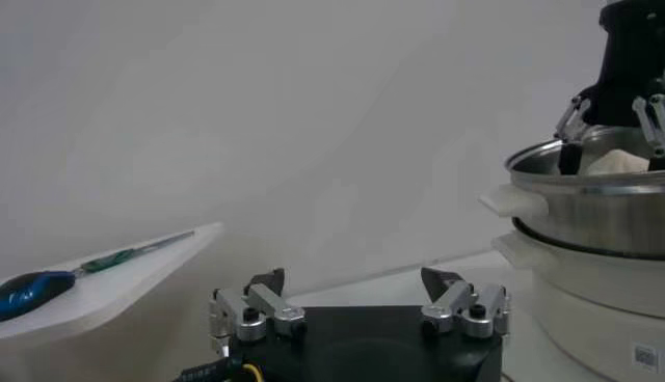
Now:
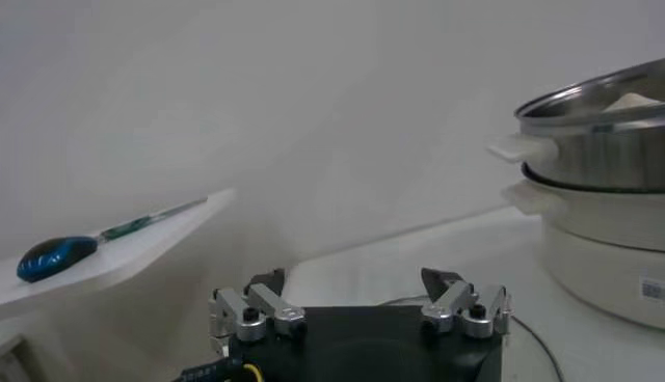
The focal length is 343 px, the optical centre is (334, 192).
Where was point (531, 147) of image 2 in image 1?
[521, 202]
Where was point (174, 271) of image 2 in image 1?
[156, 303]
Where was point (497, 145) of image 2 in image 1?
[487, 197]
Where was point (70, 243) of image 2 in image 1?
[45, 278]
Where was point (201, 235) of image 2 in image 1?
[187, 266]
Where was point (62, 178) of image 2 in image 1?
[48, 203]
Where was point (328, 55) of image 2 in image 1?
[324, 94]
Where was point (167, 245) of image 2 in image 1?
[149, 285]
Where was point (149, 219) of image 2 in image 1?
[133, 251]
